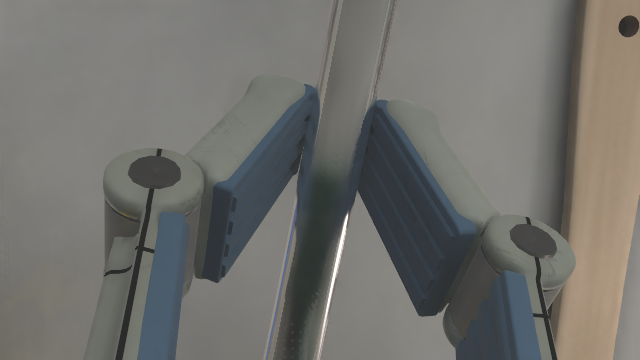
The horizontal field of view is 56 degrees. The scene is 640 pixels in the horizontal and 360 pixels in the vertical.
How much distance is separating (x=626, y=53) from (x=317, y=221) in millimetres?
135

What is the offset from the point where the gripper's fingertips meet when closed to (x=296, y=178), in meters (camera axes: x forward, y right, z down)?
(0.083, -0.011, 0.004)

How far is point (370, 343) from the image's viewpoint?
22.6 centimetres

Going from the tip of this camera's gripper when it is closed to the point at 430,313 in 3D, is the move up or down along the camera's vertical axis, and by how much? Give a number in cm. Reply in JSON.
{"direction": "down", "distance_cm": 2.9}

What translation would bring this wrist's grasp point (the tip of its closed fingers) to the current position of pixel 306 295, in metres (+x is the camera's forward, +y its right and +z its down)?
(0.005, -0.006, 0.031)

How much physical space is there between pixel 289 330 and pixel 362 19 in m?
0.069

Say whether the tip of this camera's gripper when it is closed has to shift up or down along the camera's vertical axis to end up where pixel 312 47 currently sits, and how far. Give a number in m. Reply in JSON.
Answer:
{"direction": "up", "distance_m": 0.039}

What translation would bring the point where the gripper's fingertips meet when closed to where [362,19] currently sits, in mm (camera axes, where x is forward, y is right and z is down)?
(-5, 6, -28)

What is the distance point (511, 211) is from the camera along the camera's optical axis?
218 millimetres

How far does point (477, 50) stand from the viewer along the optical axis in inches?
8.03

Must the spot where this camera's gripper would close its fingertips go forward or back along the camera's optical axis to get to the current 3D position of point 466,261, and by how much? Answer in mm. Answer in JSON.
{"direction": "back", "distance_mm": 23}

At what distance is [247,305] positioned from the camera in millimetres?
219

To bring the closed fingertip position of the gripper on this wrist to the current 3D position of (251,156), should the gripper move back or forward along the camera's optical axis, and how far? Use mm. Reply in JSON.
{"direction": "back", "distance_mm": 26}

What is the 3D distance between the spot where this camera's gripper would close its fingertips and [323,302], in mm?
33

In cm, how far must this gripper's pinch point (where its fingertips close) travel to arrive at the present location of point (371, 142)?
0.9

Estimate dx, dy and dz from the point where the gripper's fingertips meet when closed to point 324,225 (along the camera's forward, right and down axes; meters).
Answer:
(0.003, -0.002, 0.015)

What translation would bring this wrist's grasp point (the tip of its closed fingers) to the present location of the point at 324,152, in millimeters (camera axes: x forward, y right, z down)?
(0, -2, -1)

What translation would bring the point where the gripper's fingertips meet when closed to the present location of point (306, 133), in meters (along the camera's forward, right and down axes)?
(0.001, -0.006, -0.005)

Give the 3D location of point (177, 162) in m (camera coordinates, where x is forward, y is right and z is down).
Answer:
(0.094, -0.022, -0.003)
